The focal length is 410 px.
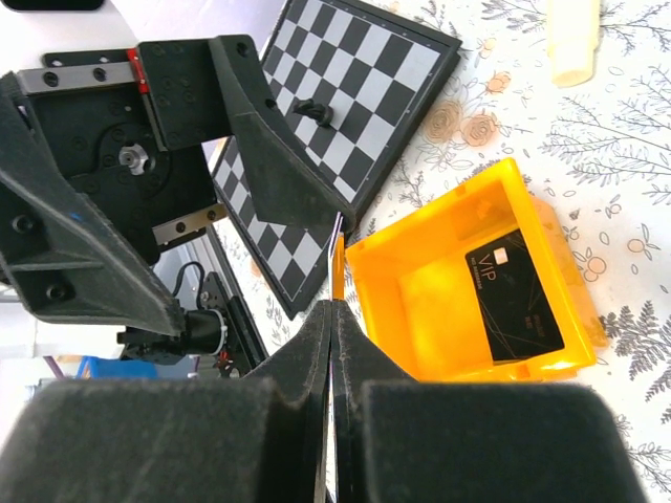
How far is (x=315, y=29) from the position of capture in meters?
0.492

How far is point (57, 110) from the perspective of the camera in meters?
0.177

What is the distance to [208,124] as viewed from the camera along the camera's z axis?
217 mm

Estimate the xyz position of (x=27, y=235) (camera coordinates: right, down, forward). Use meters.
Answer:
(-0.120, -0.008, 0.158)

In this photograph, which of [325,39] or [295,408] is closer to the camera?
[295,408]

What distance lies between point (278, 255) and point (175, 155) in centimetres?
27.4

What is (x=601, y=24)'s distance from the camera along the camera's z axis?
10.98 inches

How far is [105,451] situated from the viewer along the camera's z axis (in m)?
0.030

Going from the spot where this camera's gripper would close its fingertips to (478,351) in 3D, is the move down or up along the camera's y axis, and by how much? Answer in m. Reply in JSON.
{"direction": "down", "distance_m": 0.053}

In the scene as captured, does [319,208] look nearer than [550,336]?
Yes

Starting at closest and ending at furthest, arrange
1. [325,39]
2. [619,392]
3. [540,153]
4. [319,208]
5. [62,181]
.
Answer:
[62,181] → [319,208] → [619,392] → [540,153] → [325,39]

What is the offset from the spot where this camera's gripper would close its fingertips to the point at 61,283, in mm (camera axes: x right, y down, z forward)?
(-112, -8, 19)

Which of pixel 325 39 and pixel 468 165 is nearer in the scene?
pixel 468 165

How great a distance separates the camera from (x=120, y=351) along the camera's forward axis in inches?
18.66

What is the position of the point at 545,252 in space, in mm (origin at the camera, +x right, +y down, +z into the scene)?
(110, -2, 214)

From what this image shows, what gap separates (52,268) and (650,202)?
313 mm

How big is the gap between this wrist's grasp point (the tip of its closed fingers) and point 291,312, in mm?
314

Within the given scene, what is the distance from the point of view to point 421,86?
0.361 m

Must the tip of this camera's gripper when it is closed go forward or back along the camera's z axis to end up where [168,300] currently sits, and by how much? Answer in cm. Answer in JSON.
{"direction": "back", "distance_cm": 1.8}

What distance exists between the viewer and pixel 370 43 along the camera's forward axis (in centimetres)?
41.7

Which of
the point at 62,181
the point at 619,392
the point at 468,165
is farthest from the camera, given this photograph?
the point at 468,165

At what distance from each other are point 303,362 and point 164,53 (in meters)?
0.177

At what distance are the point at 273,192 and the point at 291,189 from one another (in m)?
0.016

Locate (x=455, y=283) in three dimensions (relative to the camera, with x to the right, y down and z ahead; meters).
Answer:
(0.097, 0.022, 0.333)

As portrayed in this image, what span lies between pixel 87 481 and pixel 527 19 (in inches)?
15.38

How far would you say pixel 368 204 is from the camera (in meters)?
0.411

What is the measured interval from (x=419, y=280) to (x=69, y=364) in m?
0.599
